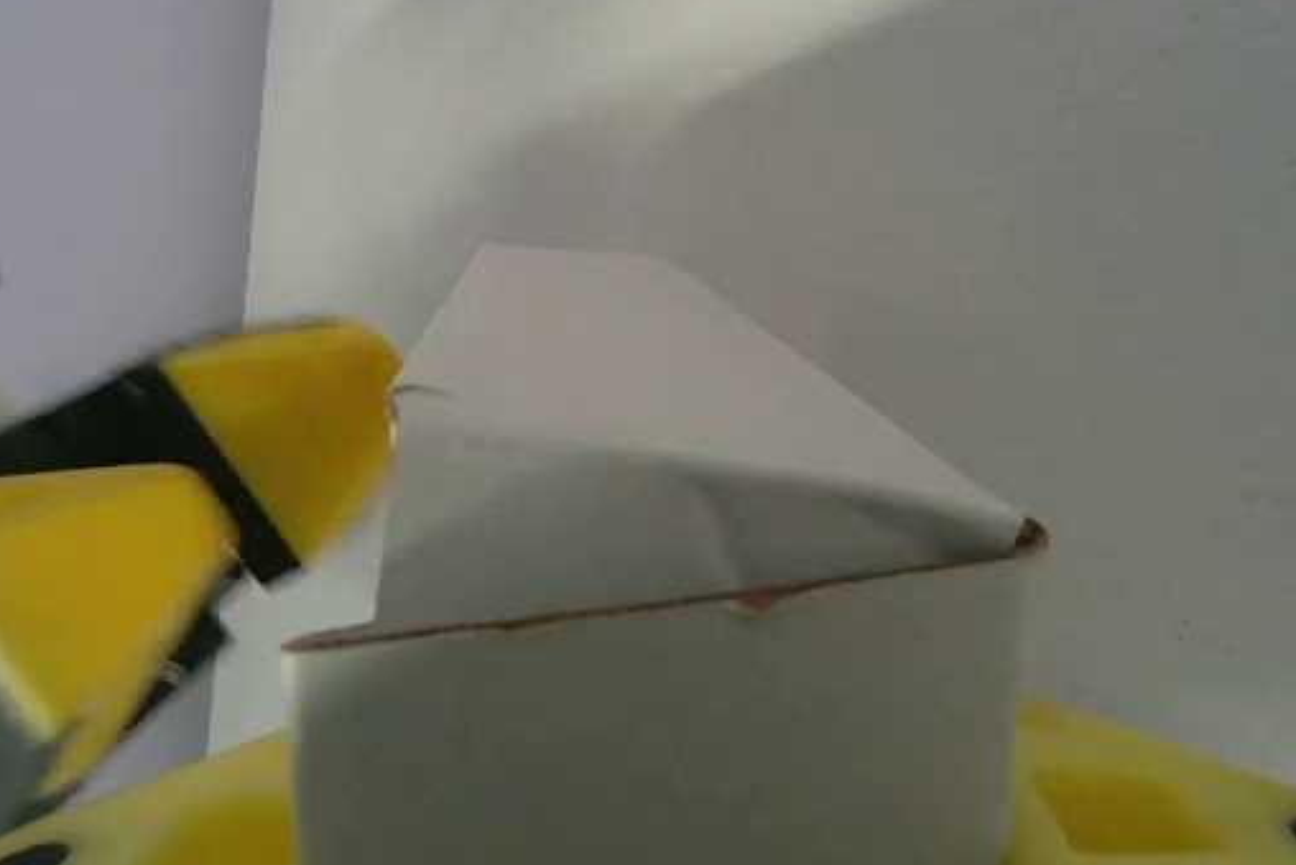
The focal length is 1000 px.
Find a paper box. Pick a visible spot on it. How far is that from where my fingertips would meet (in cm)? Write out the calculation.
Where the fingertips would meet: pixel (663, 712), depth ≈ 9.4 cm
Paper box: pixel (679, 680), depth ≈ 5.4 cm
Forward = object depth - fingertip depth = 5.4 - 9.4 = -4.0 cm
Right of the fingertips ≈ 0.0 cm
Down from the fingertips ≈ -1.7 cm
Distance = √(forward² + right² + down²) = √((-4.0)² + 0.0² + (-1.7)²) = 4.3 cm
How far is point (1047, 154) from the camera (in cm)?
15.4
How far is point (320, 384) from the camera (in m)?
0.196
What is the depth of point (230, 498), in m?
0.192
